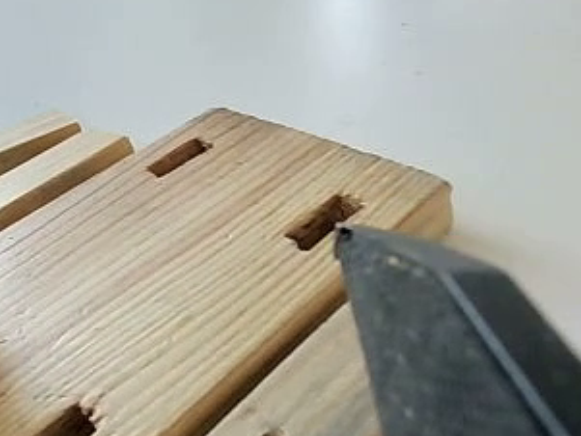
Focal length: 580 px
[request] How far does the camera sit from the spot at pixel (325, 218)?
A: 52.7 cm
B: 23.7 cm
C: 35.4 cm
[reply] B
[request] Next: the spot at pixel (576, 163) or the spot at pixel (205, 107), which is closer to the camera?
A: the spot at pixel (576, 163)
B: the spot at pixel (205, 107)
[reply] A
[request] Is the spot at pixel (153, 272) nearer the camera than the spot at pixel (327, 110), or is it the reverse?
A: the spot at pixel (153, 272)
B: the spot at pixel (327, 110)
[reply] A
[request] What's the camera's distance to the spot at pixel (468, 33)?
A: 66.8 cm
B: 41.5 cm
[reply] B
[request] I'd like the distance from the camera to the spot at pixel (549, 145).
A: 52.5 cm
B: 90.0 cm
C: 30.6 cm
[reply] C
